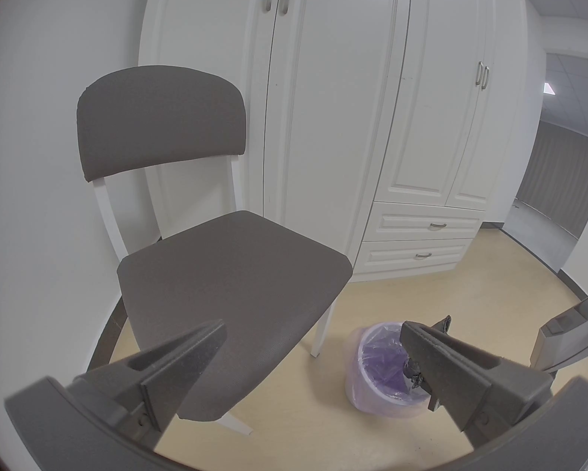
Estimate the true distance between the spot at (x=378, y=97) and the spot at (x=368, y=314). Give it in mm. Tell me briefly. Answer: Approximately 831 mm.
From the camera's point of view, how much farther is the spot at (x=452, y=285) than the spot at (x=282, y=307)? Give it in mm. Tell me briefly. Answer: 620 mm farther.
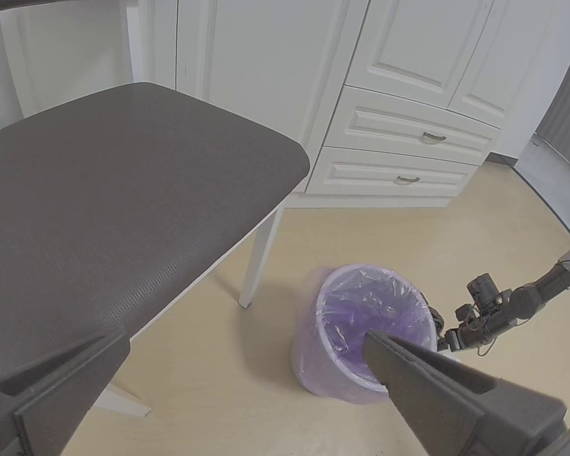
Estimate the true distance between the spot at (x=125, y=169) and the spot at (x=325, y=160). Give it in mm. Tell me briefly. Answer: Approximately 629 mm.
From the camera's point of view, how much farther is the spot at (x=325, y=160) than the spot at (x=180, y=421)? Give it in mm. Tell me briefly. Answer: 347 mm farther.
